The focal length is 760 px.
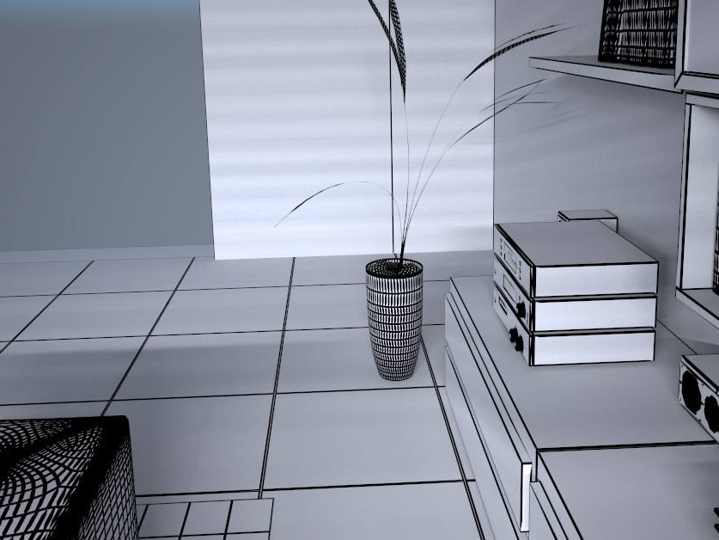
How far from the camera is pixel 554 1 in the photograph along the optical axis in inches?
121

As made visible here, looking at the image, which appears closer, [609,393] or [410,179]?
[609,393]

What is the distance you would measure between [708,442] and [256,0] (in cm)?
333

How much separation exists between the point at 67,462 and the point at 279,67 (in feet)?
10.3

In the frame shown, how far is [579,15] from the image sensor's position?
2780 mm

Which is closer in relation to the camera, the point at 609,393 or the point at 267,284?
the point at 609,393

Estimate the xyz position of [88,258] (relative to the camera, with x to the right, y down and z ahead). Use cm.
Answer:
(-165, -7, 464)

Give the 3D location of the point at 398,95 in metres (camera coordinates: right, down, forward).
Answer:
(0.22, -1.00, 4.28)

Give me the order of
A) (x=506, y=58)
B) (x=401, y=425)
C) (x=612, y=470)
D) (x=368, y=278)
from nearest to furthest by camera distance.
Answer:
(x=612, y=470) → (x=401, y=425) → (x=368, y=278) → (x=506, y=58)

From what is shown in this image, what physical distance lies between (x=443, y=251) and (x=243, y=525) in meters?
2.66

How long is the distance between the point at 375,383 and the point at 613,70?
1596mm

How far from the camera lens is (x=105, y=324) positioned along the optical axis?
360 centimetres

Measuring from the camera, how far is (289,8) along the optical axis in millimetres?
4105

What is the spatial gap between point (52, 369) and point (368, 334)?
1.31m

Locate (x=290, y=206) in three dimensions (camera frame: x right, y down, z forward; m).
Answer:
(-0.41, -0.37, 4.46)

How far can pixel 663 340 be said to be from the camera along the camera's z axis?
7.08ft

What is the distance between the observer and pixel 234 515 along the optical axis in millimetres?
2220

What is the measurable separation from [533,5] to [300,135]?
1558 millimetres

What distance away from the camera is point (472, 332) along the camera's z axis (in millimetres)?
2339

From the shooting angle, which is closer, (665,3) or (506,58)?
(665,3)

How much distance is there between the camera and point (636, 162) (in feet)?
7.77

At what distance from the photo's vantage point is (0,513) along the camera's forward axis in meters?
1.31

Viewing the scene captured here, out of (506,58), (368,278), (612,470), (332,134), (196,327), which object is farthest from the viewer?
(332,134)
